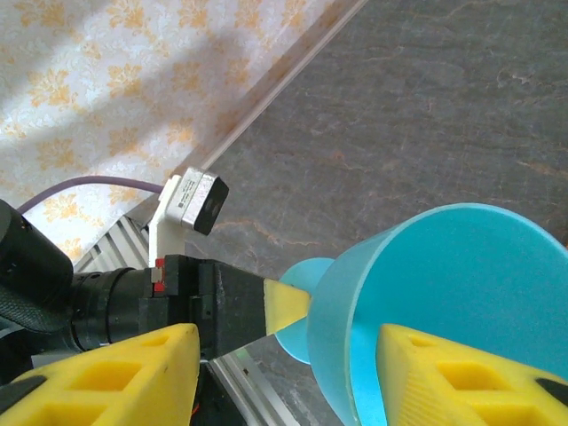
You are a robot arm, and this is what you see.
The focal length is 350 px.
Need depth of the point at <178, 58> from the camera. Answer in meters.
0.523

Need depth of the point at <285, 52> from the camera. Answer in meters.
0.642

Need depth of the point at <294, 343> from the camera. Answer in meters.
0.235

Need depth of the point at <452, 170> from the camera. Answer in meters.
0.420

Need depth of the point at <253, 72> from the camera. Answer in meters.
0.622

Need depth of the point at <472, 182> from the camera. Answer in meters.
0.405

